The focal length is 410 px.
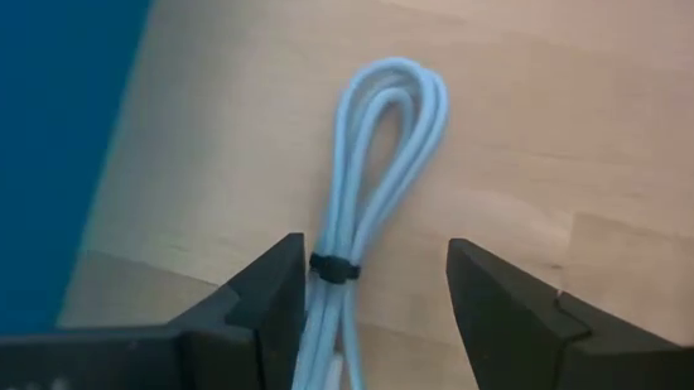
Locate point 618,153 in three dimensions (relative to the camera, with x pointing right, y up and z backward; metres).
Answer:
(0.078, 0.012, -0.116)

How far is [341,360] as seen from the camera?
0.118m

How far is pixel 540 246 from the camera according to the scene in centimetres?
11.7

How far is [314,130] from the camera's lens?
0.396 feet

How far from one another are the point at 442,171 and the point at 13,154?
10.8 centimetres

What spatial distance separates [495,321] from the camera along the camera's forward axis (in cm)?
8.0

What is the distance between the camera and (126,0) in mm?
116

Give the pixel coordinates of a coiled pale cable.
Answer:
[369, 183]

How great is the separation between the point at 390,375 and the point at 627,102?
10.4 centimetres

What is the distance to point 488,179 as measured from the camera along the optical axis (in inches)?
4.63

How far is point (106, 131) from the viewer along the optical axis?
121 mm

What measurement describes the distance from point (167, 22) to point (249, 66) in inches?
1.13

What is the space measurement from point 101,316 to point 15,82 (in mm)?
68

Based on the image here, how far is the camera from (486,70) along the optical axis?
0.389 ft

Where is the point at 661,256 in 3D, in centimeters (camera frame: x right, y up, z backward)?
(8.9, -1.8, -11.5)

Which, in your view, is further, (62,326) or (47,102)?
(62,326)

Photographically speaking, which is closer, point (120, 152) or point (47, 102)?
point (47, 102)
